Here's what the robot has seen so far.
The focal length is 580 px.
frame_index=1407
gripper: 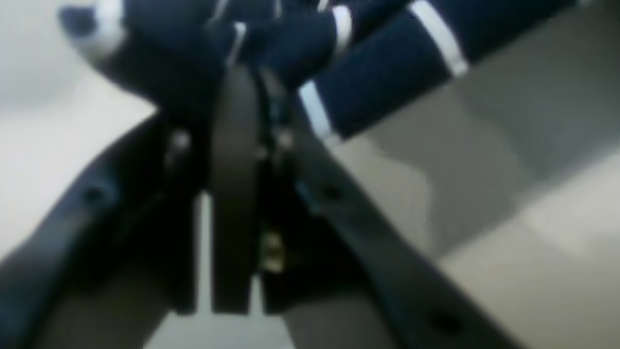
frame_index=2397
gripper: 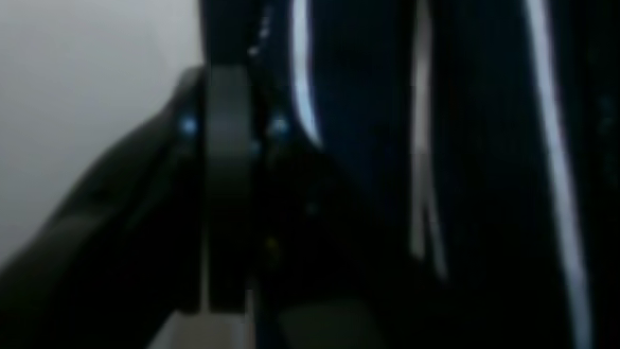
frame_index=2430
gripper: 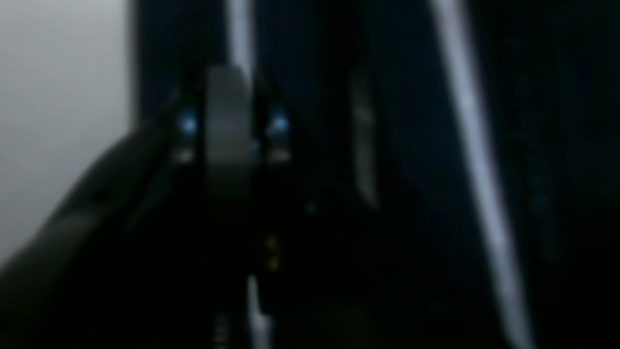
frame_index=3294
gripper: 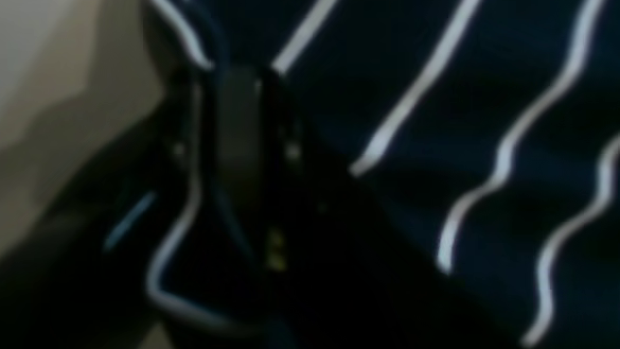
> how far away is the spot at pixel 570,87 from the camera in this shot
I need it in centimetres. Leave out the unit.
14.6
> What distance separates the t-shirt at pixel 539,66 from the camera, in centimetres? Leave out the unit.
14.3
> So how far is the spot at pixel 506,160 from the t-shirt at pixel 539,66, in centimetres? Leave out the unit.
2.3
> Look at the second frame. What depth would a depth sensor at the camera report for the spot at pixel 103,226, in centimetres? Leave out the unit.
7.1
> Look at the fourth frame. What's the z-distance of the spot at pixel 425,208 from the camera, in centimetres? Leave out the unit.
13.9
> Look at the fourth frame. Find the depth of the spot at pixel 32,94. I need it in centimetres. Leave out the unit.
10.4
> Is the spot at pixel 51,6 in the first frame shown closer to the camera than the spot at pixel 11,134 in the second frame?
no
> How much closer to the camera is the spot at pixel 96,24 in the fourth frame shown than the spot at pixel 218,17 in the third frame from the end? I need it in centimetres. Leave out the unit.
2.7
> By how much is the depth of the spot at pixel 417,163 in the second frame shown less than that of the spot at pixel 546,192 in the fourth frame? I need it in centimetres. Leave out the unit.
2.0
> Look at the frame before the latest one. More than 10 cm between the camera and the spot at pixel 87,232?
no
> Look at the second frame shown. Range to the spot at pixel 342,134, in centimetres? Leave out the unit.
13.1
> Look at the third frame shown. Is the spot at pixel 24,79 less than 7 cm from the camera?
no
